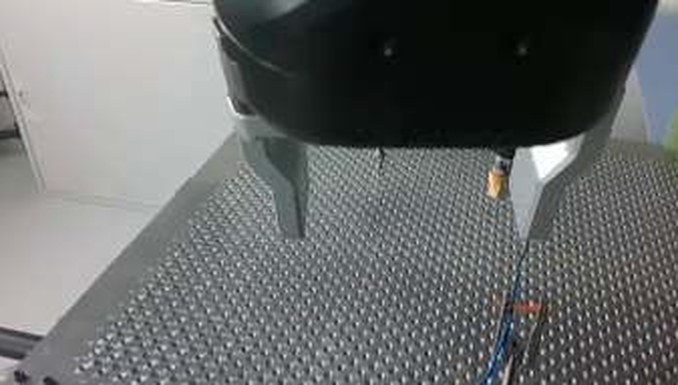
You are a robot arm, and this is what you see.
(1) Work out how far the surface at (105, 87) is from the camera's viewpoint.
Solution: ~179.6 cm
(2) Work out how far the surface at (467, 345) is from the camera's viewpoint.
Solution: ~62.1 cm
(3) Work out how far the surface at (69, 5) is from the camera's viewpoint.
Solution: ~167.7 cm
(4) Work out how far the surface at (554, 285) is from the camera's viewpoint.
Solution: ~69.8 cm
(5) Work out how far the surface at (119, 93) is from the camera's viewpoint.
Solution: ~179.4 cm
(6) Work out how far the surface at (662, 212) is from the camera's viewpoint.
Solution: ~82.1 cm
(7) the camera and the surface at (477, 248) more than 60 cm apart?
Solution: Yes
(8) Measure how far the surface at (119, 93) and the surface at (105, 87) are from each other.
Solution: ~4.4 cm
